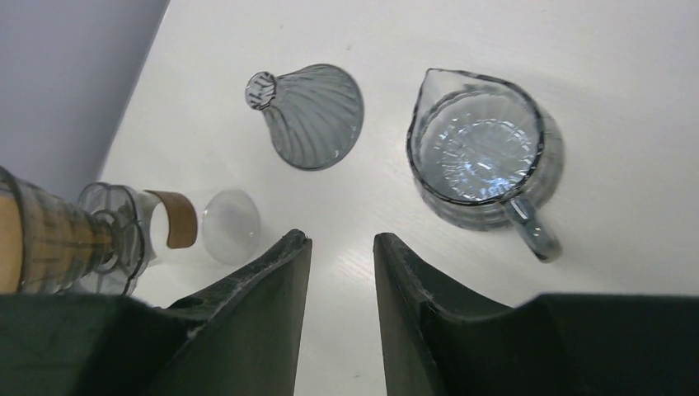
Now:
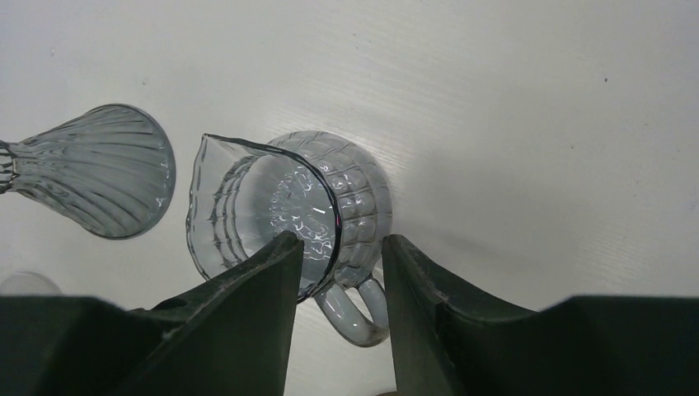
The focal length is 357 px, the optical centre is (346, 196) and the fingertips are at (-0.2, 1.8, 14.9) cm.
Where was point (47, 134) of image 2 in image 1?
[286, 76]
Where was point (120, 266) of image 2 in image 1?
[305, 192]
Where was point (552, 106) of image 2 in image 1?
out of view
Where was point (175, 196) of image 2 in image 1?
[359, 140]
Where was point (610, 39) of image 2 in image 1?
out of view
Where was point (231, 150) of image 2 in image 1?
[443, 85]
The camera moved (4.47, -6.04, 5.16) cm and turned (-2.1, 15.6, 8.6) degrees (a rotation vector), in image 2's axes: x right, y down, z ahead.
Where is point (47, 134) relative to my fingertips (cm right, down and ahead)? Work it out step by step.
Same point in image 1: (286, 76)
Lens distortion: small
Without the rotation = (286, 76) rotated by (2.1, -15.6, -8.6) degrees = (156, 68)
Disparity in x = 156 - 47 = 109 px
Pixels from centre = 156 - 346 = -190 px
Depth = (focal length * move right - pixels from centre * move ahead) / disparity = (357 * 4.47 - (-190) * 5.16) / 109 = (1595.79 - (-980.4)) / 109 = 2576.19 / 109 = 23.6 cm
Right of the camera ≈ -20.1 cm
Down from the camera ≈ -4.2 cm
From the fingertips = (right, down, depth) - fingertips = (-20.1, -4.2, 23.6) - (-0.2, 1.8, 14.9) = (-19.9, -6.0, 8.7) cm
Between the fingers? no
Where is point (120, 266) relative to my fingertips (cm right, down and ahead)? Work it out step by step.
Same point in image 1: (305, 192)
Lens distortion: small
Without the rotation = (305, 192) rotated by (2.1, -15.6, -8.6) degrees = (200, 192)
Disparity in x = 200 - 120 = 80 px
Pixels from centre = 200 - 346 = -146 px
Depth = (focal length * move right - pixels from centre * move ahead) / disparity = (357 * 4.47 - (-146) * 5.16) / 80 = (1595.79 - (-753.36)) / 80 = 2349.15 / 80 = 29.4 cm
Right of the camera ≈ -18.9 cm
Down from the camera ≈ 5.8 cm
From the fingertips = (right, down, depth) - fingertips = (-18.9, 5.8, 29.4) - (-0.2, 1.8, 14.9) = (-18.7, 4.0, 14.5) cm
Between the fingers? no
